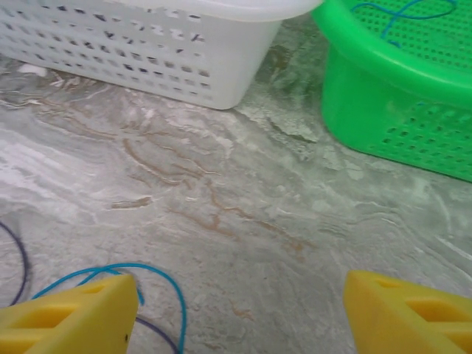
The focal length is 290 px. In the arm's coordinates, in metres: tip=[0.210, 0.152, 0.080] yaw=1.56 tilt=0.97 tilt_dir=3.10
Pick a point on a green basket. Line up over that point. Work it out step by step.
Green basket: at (418, 108)
Where the gripper would land: (233, 309)
Error right in the image ~ 0.087 m
Error up in the image ~ 0.080 m
Image right, in the arm's axes = (cos(yaw), sin(yaw)) = (cos(1.56), sin(1.56)) = (0.011, 1.000)
Image up, in the arm's axes = (-sin(yaw), cos(yaw)) = (-1.000, 0.011)
Move = error right * image right + error up * image up = 0.087 * (0.011, 1.000) + 0.080 * (-1.000, 0.011) = (-0.079, 0.088) m
Target = tip + move = (0.210, 0.152) + (-0.079, 0.088) = (0.131, 0.240) m
Distance to move = sqrt((-0.079)**2 + 0.088**2) = 0.118 m
Lined up already (within 0.02 m)? 0.118 >= 0.02, so no
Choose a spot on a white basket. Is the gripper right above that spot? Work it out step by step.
White basket: at (187, 54)
Where the gripper would land: (233, 309)
Error right in the image ~ -0.025 m
Error up in the image ~ 0.117 m
Image right, in the arm's axes = (cos(yaw), sin(yaw)) = (cos(1.56), sin(1.56)) = (0.011, 1.000)
Image up, in the arm's axes = (-sin(yaw), cos(yaw)) = (-1.000, 0.011)
Move = error right * image right + error up * image up = -0.025 * (0.011, 1.000) + 0.117 * (-1.000, 0.011) = (-0.117, -0.024) m
Target = tip + move = (0.210, 0.152) + (-0.117, -0.024) = (0.093, 0.128) m
Distance to move = sqrt((-0.117)**2 + (-0.024)**2) = 0.119 m
Lined up (within 0.02 m)? 0.119 >= 0.02, so no
